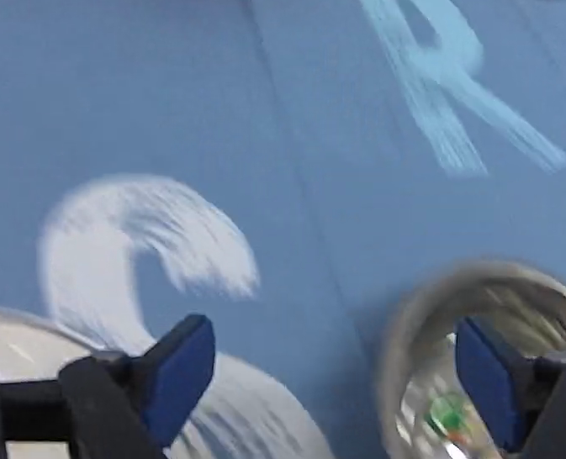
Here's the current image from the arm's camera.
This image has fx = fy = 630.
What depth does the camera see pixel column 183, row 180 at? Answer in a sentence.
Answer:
Pixel column 183, row 180 sits 32.9 cm from the camera.
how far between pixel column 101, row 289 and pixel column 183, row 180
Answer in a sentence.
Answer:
As the crow flies, pixel column 101, row 289 to pixel column 183, row 180 is 7.6 cm.
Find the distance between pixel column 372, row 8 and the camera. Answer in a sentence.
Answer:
Pixel column 372, row 8 sits 44.8 cm from the camera.
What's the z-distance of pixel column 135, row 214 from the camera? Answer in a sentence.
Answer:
The camera is separated from pixel column 135, row 214 by 31.2 cm.
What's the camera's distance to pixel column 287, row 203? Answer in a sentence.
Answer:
The range from the camera to pixel column 287, row 203 is 33.9 cm.
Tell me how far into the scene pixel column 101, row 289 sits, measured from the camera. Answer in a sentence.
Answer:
Pixel column 101, row 289 appears at a camera distance of 28.8 cm.
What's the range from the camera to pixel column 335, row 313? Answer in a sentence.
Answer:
The distance from the camera to pixel column 335, row 313 is 31.3 cm.
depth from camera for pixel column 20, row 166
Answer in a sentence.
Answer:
Pixel column 20, row 166 sits 30.6 cm from the camera.
